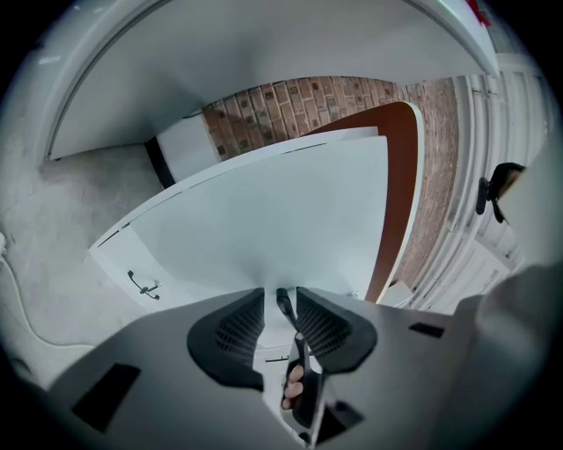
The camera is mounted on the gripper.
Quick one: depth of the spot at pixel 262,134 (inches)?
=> 22.0 inches.
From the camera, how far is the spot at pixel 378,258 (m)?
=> 0.209 metres.
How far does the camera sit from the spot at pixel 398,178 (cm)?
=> 12.7 centimetres.
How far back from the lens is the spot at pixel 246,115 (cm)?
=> 50.6 centimetres.
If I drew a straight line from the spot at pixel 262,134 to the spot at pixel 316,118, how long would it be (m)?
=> 0.277 metres.
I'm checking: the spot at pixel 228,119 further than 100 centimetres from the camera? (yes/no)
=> No.
